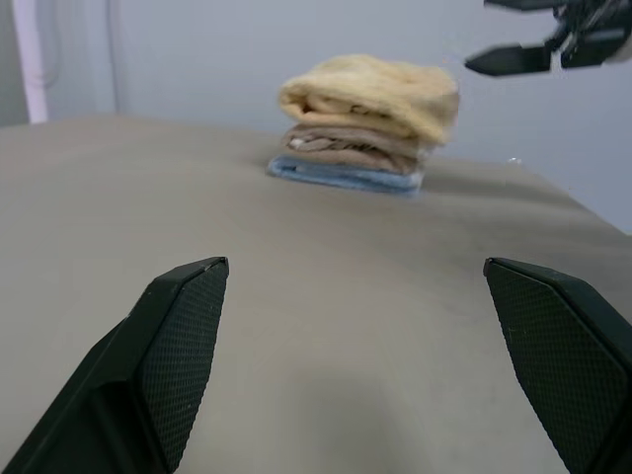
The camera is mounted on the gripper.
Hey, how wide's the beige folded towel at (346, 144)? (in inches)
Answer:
I'd say 1.4 inches.
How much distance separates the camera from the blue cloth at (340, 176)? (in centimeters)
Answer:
Somewhere near 41.0 centimeters.
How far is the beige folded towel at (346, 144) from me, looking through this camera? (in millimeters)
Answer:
That's 393 millimeters.
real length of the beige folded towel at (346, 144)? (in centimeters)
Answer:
14.3 centimeters.
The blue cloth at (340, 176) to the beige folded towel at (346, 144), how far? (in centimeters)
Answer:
Somewhere around 3.4 centimeters.
